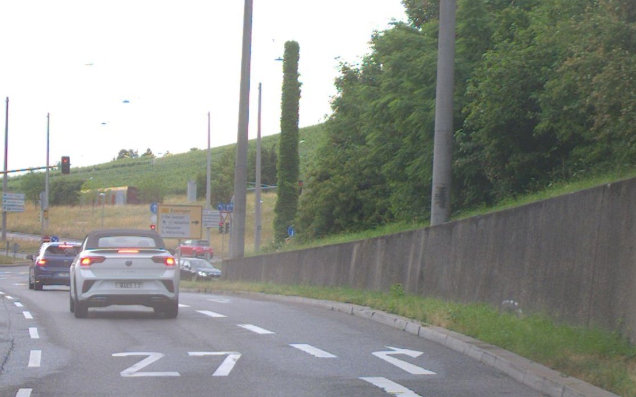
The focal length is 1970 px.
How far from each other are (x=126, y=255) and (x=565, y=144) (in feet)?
28.1

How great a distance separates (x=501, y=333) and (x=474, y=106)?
15.6 metres

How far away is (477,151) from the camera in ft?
129

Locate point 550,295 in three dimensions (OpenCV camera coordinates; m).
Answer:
(3.16, 1.32, 26.85)

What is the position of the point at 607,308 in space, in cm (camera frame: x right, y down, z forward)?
(339, 129, 2318)

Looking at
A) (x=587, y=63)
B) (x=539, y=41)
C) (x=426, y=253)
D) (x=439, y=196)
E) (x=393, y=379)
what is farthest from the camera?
(x=439, y=196)

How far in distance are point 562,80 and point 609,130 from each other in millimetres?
2871

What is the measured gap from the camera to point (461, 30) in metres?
37.1

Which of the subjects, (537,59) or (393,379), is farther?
(537,59)

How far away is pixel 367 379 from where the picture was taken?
62.2ft

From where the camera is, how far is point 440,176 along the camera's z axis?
41959 mm

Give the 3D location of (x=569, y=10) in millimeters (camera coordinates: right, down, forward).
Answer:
(4437, -3309, 34984)

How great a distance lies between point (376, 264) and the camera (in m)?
44.6

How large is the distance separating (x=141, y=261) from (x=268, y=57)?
35.9 m

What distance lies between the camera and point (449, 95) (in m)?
41.0

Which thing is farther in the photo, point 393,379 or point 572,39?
point 572,39

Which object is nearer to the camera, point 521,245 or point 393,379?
point 393,379

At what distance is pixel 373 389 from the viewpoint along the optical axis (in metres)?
17.7

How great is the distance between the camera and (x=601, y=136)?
107 feet

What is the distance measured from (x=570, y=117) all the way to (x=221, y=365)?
43.8 ft

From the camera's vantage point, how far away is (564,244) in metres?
26.4

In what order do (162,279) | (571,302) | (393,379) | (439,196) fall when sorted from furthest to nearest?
(439,196) → (162,279) → (571,302) → (393,379)

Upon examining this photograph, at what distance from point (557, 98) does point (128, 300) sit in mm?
7918
